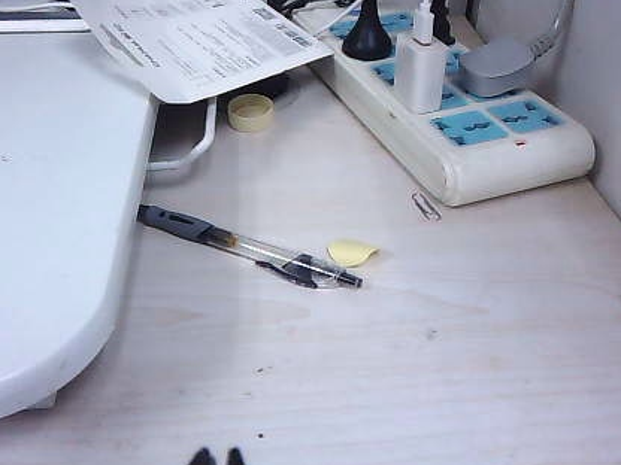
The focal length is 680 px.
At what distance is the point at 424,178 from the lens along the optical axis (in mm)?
405

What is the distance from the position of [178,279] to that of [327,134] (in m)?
0.171

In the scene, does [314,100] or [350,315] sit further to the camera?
[314,100]

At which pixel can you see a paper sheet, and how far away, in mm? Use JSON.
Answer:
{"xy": [193, 36], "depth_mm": 430}

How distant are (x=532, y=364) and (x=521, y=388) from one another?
16mm

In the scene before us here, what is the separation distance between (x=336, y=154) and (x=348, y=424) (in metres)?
0.210

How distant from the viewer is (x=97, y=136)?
0.345 metres

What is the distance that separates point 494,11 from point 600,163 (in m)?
0.211

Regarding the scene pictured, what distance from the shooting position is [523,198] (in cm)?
41.0

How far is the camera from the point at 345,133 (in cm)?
46.7

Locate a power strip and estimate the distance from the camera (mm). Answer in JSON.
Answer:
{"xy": [454, 103], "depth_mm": 434}

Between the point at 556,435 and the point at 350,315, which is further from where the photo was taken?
the point at 350,315

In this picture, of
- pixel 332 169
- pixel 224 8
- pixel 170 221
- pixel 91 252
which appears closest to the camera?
pixel 91 252

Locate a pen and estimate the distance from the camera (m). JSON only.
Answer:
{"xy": [245, 249], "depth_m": 0.363}

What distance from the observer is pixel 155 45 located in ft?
1.344

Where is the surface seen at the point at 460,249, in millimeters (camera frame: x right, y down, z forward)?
(81, 9, 371)

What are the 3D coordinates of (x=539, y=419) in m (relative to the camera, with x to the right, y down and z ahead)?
(0.093, 0.076, 0.287)

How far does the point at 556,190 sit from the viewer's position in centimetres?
41.8

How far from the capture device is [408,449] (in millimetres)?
272

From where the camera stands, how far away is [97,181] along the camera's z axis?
31.2cm
